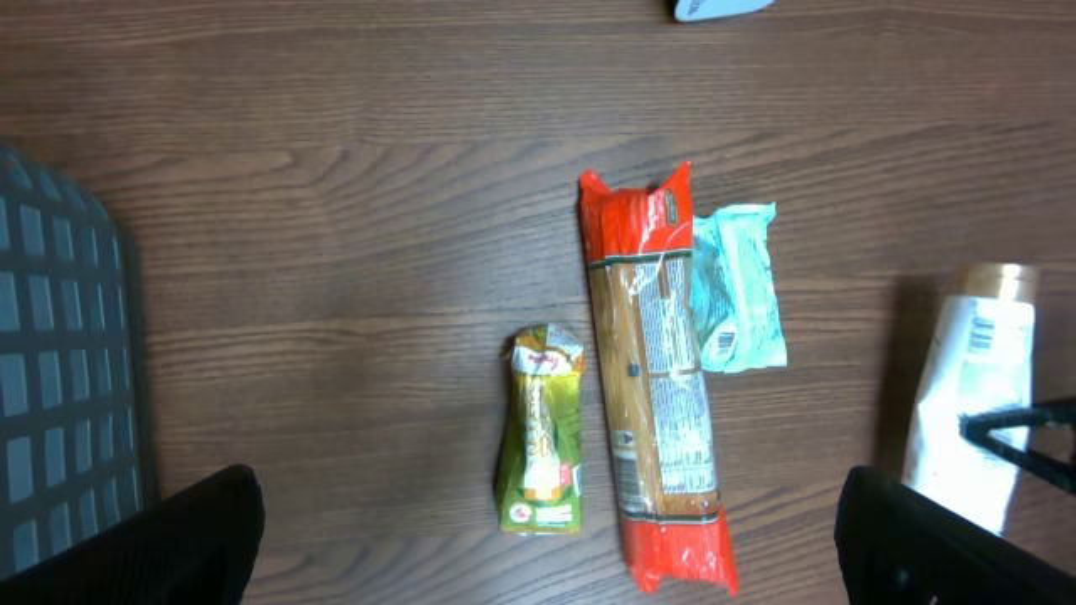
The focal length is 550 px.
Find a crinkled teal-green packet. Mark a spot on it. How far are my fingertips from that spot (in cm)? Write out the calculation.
Where the fingertips would meet: pixel (535, 497), depth ≈ 9.5 cm
Crinkled teal-green packet: pixel (733, 296), depth ≈ 39.6 cm
Ahead = object depth - fingertip depth = 39.6 - 9.5 = 30.1 cm
Right of the fingertips ≈ 14.1 cm
Down from the fingertips ≈ -3.9 cm
Distance = √(ahead² + right² + down²) = √(30.1² + 14.1² + (-3.9)²) = 33.5 cm
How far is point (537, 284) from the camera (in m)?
0.408
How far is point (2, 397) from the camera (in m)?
0.220
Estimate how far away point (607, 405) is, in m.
0.394
